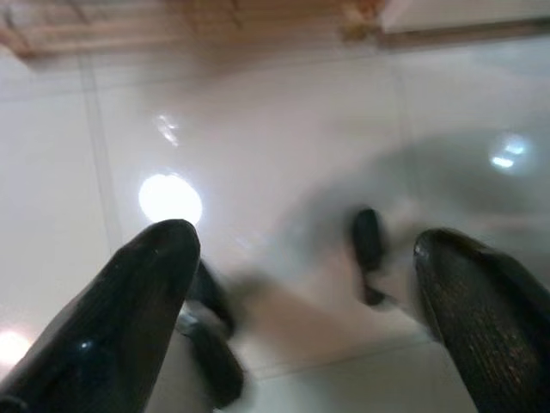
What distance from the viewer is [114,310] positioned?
0.206 ft

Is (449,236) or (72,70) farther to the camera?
(72,70)

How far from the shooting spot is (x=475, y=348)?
74 millimetres

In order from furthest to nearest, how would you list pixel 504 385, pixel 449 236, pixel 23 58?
pixel 23 58, pixel 449 236, pixel 504 385

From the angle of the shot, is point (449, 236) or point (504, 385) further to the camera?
point (449, 236)

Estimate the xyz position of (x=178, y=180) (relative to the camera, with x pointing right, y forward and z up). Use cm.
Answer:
(-17.5, 62.6, 4.9)

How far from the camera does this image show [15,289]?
1.947 ft

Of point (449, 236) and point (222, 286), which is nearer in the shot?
point (449, 236)

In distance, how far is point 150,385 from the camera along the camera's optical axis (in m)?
0.074

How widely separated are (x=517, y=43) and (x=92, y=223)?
3.123 feet

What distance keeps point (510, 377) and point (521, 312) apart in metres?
0.012

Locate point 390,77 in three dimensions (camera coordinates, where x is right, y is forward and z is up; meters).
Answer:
(0.216, 0.655, 0.245)

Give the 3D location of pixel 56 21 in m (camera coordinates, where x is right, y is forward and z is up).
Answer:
(-0.328, 0.521, 0.280)

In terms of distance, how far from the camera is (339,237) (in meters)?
0.649

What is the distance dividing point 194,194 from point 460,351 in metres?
0.584

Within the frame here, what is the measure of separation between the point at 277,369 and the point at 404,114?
544 millimetres

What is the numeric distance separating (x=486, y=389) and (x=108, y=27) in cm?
68.6

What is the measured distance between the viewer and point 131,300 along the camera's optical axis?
6.5cm

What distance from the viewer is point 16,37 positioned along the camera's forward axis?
0.523 m

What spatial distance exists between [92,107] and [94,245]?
241mm

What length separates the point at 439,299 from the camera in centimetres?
8.8

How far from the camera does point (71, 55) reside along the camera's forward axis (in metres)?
0.590

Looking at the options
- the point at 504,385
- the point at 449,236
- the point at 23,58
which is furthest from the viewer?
the point at 23,58
